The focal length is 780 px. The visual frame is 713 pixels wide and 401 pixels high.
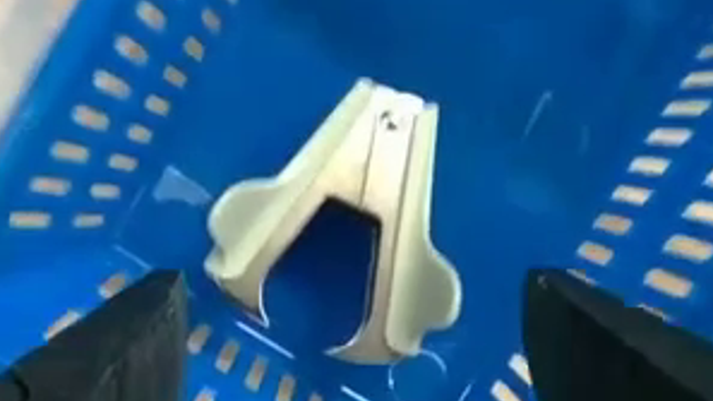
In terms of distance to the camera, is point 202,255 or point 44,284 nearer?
point 44,284

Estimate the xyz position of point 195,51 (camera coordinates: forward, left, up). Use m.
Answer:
(0.161, 0.034, 0.032)

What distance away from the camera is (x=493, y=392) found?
0.17 metres

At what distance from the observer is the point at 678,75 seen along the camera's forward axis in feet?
0.56

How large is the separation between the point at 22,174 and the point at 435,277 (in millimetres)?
81

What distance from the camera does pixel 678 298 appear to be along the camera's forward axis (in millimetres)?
133

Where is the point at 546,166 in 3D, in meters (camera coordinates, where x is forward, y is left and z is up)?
(0.175, -0.042, 0.008)

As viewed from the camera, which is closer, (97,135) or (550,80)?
(97,135)

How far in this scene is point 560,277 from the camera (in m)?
0.10

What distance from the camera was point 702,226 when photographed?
0.14 metres

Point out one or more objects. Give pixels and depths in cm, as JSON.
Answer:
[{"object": "pale staple remover", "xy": [397, 188], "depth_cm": 15.4}]

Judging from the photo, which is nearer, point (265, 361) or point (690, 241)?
point (690, 241)

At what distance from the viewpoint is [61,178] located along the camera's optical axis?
13.4 centimetres

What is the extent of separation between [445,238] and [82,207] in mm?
79

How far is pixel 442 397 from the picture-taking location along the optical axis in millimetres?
177

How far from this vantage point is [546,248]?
0.579 feet

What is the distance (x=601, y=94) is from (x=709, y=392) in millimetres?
112

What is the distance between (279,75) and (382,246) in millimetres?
47
